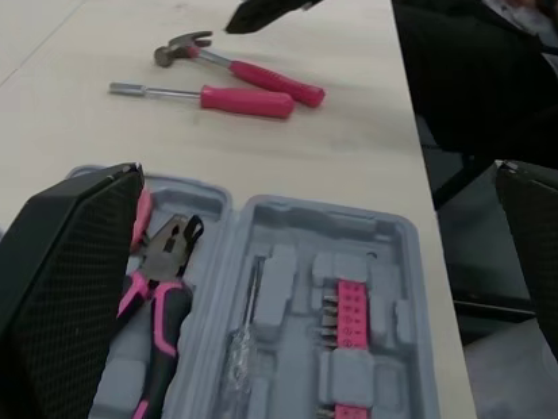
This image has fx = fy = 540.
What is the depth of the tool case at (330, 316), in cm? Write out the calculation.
Actual span: about 13.4 cm
Edge pixels: (189, 316), (427, 316)
Apparent span = 427 - 189 = 238 px
Depth = focal length * actual span / apparent span = 540 * 13.4 / 238 = 30.4 cm
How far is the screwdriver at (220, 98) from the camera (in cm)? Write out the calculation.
Actual span: about 17.3 cm
Edge pixels: (110, 86), (293, 107)
Apparent span = sqrt((293 - 110)^2 + (107 - 86)^2) = 184 px
Depth = focal length * actual span / apparent span = 540 * 17.3 / 184 = 50.8 cm
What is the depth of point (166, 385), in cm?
26.1
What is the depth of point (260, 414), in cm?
26.2
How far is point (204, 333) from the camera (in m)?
0.284
